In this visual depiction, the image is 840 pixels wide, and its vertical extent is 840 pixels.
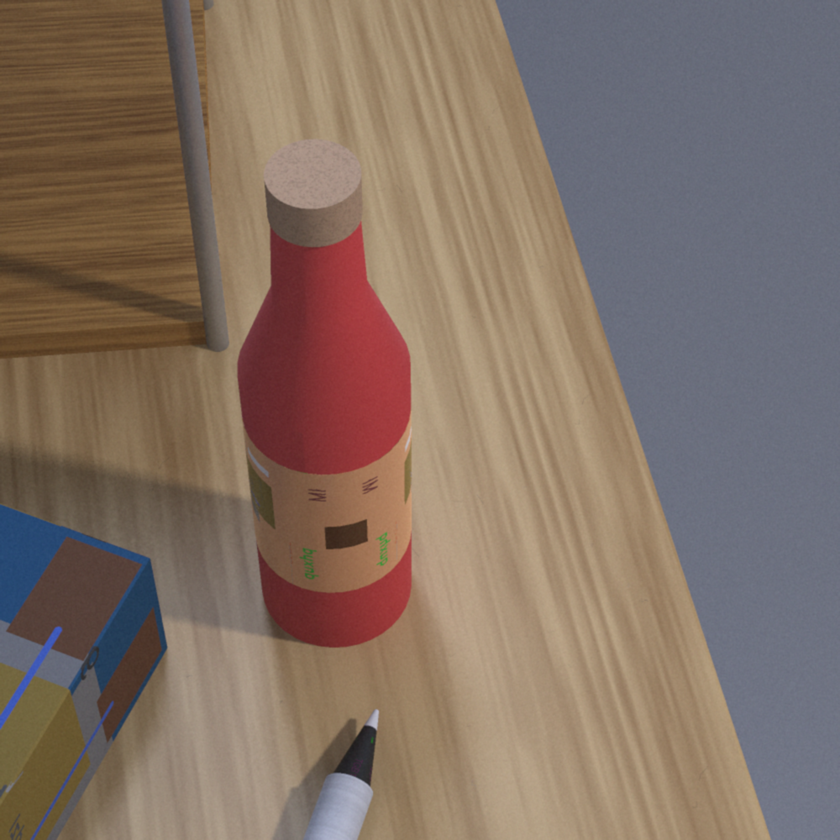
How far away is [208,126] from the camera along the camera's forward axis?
36.88 inches

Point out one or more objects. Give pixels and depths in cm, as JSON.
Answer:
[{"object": "bottle", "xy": [326, 412], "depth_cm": 65.0}]

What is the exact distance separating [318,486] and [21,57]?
371 mm

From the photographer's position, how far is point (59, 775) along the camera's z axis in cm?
69.5

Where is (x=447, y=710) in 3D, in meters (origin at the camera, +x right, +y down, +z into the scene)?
(0.010, 0.111, 0.747)

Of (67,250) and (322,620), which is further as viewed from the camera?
(67,250)

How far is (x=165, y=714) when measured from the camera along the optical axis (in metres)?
0.746

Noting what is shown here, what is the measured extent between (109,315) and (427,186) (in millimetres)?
168

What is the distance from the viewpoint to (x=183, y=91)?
73.4cm

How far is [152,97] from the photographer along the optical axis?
0.931 metres

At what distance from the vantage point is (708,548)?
5.962 ft

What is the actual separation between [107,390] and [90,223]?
87mm

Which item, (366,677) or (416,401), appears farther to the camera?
(416,401)

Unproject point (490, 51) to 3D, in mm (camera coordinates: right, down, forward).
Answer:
(35, -184, 975)

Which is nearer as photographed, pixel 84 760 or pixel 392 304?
pixel 84 760

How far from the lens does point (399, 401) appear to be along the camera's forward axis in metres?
0.665

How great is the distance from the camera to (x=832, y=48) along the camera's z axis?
223.9 cm

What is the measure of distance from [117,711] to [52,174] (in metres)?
0.285
